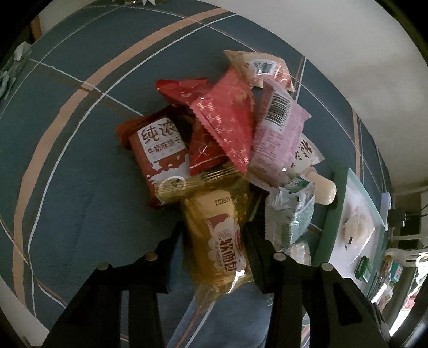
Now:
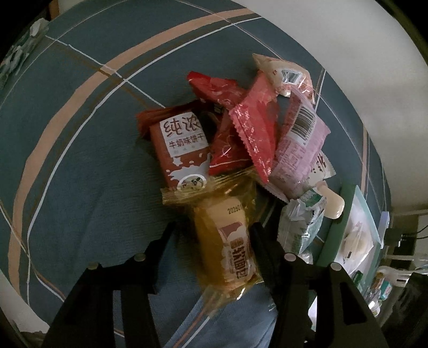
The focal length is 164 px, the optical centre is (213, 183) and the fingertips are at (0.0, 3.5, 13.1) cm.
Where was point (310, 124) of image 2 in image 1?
[284, 110]
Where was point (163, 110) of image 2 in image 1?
[140, 119]
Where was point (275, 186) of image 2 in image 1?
[256, 177]
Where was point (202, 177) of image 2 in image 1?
[181, 178]
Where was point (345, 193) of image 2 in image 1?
[339, 177]
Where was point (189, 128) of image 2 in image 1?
[165, 133]
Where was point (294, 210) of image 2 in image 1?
[277, 199]
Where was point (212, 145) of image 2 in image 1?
[189, 146]
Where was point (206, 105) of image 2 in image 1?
[179, 109]
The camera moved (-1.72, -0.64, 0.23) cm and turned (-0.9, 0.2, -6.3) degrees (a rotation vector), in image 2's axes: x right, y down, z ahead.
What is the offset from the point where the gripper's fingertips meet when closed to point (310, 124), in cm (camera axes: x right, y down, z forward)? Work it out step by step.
Same point in image 1: (284, 110)
Lens distortion: too large to triangulate
Estimated depth ≈ 12.3 cm
Right of the camera ≈ 8.8 cm
Down from the camera ≈ -5.3 cm
Offset = (right, down, depth) − fingertips = (8.8, -5.3, 12.3) − (0.0, 3.5, 13.1) = (8.8, -8.8, -0.8) cm
Would the fingertips close on that exact spot? no
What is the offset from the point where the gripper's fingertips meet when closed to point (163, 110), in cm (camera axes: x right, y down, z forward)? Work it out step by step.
Same point in image 1: (140, 119)
Lens distortion: too large to triangulate
Estimated depth ≈ 11.3 cm
Right of the camera ≈ -3.8 cm
Down from the camera ≈ -5.5 cm
Offset = (right, down, depth) − fingertips = (-3.8, -5.5, 11.3) − (0.0, 3.5, 13.1) = (-3.8, -9.0, -1.8) cm
Would the fingertips close on that exact spot? no
